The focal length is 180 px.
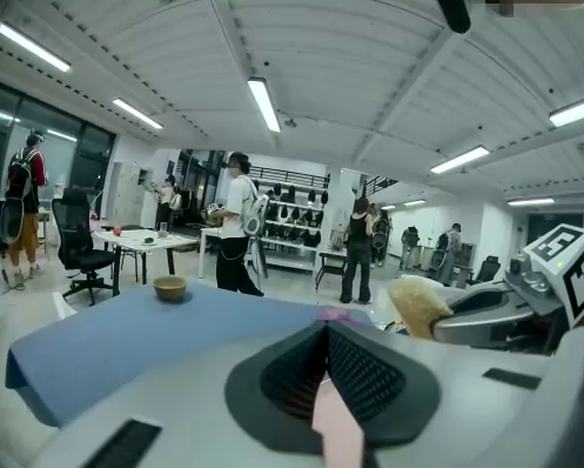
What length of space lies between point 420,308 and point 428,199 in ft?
16.800

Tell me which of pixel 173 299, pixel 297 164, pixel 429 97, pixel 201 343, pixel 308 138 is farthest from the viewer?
pixel 297 164

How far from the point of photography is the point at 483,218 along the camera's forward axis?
262.2 cm

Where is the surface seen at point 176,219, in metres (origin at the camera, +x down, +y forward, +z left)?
(-0.411, 4.825, 3.348)

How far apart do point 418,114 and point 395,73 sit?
2.490ft

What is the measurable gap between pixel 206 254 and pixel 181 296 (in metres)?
3.415

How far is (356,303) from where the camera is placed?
2.419 meters

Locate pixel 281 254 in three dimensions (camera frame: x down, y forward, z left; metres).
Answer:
(0.448, 3.873, 0.235)

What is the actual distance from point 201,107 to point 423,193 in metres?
5.329

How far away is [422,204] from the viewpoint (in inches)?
156.01

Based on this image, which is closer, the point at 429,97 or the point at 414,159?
the point at 429,97

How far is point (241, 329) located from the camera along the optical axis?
1.401 ft

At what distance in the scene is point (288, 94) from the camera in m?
2.146

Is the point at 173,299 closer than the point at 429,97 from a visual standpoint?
Yes

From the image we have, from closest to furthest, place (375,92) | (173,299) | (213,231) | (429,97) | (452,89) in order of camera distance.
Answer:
1. (173,299)
2. (452,89)
3. (429,97)
4. (375,92)
5. (213,231)

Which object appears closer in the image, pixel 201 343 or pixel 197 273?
pixel 201 343

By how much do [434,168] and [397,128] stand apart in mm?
1011

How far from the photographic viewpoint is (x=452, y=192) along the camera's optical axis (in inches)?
132.51

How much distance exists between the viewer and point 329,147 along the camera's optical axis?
3486mm

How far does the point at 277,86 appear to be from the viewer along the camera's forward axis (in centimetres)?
200.2

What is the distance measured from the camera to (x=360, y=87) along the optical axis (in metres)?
1.677

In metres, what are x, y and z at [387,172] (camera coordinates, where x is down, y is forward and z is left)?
(-1.416, 3.509, -2.118)

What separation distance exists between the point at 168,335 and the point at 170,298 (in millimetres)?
165
